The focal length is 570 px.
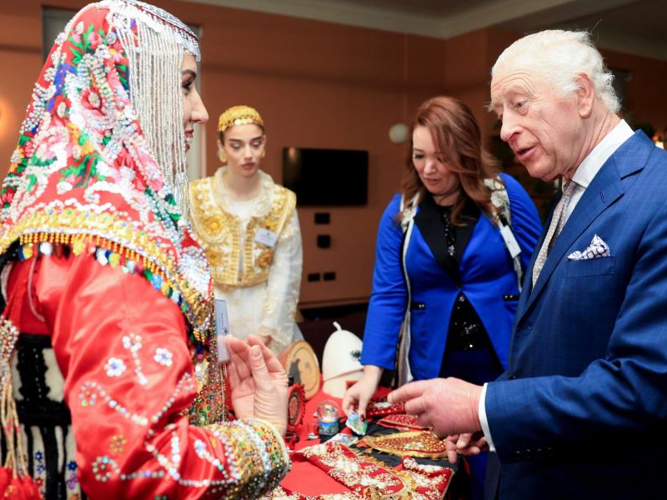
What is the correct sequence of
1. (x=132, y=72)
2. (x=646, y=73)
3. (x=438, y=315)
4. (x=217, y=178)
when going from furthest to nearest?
(x=646, y=73)
(x=217, y=178)
(x=438, y=315)
(x=132, y=72)

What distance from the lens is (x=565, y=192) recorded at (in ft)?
4.42

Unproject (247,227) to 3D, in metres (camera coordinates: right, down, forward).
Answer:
(-0.47, -0.12, 3.13)

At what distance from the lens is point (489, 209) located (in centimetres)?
211

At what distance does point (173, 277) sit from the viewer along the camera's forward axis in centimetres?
90

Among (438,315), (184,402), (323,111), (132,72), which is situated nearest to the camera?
(184,402)

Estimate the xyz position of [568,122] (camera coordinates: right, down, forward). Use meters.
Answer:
(0.51, -0.27, 1.22)

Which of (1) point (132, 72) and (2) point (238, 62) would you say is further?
(2) point (238, 62)

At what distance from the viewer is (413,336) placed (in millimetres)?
2153

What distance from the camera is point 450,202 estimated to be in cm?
220

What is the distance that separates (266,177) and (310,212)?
3.01 m

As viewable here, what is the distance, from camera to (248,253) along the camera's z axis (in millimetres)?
3127

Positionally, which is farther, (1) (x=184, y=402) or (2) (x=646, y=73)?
(2) (x=646, y=73)

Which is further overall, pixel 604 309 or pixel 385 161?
pixel 385 161

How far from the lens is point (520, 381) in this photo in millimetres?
1072

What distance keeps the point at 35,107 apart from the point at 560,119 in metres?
1.04

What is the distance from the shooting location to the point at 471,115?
215 centimetres

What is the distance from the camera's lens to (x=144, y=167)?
3.26ft

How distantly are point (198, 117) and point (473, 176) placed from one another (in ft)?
4.15

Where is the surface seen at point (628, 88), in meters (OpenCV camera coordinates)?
(3.87, -2.12, 7.41)

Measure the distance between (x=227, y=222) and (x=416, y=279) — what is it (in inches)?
53.9

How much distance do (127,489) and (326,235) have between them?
569 centimetres

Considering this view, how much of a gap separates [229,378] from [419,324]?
96 cm
